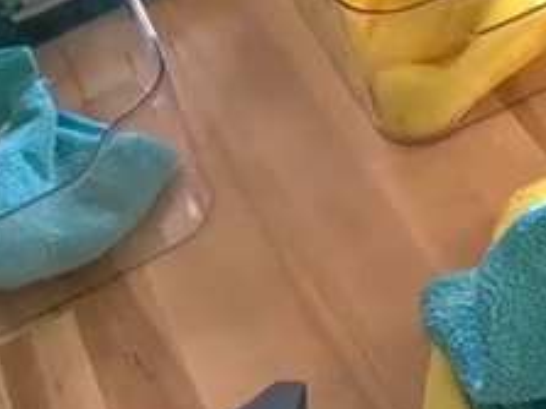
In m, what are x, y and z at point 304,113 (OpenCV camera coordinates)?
(0.021, -0.054, 0.490)

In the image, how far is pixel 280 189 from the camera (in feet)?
1.507

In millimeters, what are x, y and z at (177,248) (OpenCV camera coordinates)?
(-51, 25, 452)

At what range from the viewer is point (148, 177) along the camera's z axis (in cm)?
43.7

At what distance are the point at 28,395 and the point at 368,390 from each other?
0.176 meters

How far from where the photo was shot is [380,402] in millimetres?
366

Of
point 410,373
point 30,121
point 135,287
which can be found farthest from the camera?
point 30,121

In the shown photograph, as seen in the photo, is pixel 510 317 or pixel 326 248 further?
pixel 326 248

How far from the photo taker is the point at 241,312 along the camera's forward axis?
0.416 m

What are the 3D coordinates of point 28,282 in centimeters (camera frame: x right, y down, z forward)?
(-12.6, 4.2, 43.5)

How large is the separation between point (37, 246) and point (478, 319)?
0.229 metres

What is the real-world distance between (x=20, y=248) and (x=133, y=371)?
8.2 centimetres

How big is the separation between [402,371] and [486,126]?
0.517 ft

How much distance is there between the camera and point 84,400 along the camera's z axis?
40.9 centimetres

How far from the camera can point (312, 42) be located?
526 millimetres

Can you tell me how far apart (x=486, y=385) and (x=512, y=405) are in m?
0.031

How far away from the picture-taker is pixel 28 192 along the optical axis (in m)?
0.452

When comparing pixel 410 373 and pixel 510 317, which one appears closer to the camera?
pixel 510 317

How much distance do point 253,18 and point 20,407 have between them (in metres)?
0.291

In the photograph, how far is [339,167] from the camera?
1.500 feet

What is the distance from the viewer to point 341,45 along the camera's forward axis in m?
0.451

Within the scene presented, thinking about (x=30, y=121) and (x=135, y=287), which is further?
(x=30, y=121)

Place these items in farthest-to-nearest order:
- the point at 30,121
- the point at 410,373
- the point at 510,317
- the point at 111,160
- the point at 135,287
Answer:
the point at 30,121 > the point at 135,287 > the point at 111,160 > the point at 410,373 > the point at 510,317
